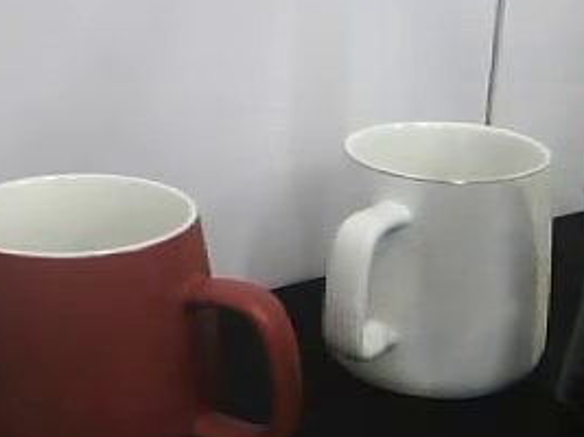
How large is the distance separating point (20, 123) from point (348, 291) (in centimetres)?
13.9

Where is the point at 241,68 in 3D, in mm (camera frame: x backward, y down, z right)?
(-455, -62, -21)

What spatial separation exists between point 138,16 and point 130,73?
0.072 feet

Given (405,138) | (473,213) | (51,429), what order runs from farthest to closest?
1. (405,138)
2. (473,213)
3. (51,429)

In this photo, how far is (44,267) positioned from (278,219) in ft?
0.60

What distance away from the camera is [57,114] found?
41.4 cm

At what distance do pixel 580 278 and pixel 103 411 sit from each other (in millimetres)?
272

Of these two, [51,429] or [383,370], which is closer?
[51,429]

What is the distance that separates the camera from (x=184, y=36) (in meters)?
0.43

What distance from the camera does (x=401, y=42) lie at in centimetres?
50.2

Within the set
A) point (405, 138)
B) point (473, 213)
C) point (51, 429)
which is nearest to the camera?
point (51, 429)

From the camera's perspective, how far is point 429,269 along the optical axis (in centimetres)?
38.6

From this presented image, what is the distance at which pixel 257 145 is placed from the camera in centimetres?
47.0

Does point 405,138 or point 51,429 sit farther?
point 405,138

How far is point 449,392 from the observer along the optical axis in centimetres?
40.0

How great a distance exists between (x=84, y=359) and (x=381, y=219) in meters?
0.11

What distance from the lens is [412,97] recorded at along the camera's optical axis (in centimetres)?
51.4

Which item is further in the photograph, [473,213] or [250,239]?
[250,239]

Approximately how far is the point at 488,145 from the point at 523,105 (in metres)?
0.13

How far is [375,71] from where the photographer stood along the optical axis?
497 mm

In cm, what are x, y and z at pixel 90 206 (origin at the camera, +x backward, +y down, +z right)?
(-39.2, -0.4, -7.3)

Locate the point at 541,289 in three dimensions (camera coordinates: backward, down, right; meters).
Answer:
(-0.411, 0.027, 0.096)

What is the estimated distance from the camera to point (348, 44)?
0.48 m
